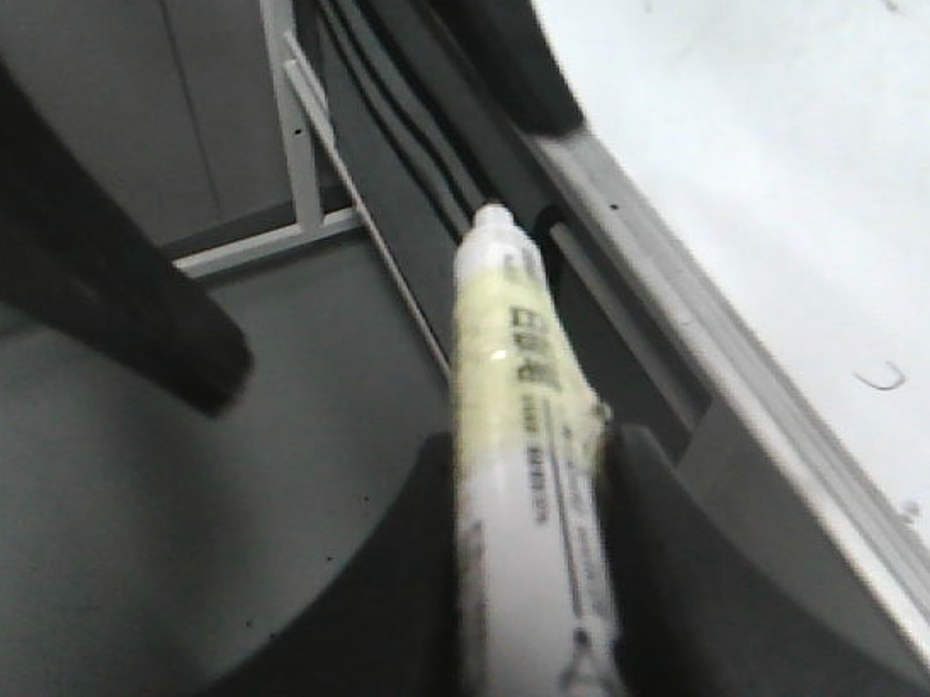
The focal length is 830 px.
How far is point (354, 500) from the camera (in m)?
1.167
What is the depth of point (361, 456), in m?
1.206
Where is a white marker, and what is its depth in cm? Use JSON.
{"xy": [538, 612], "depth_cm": 7.5}
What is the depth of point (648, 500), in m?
0.089
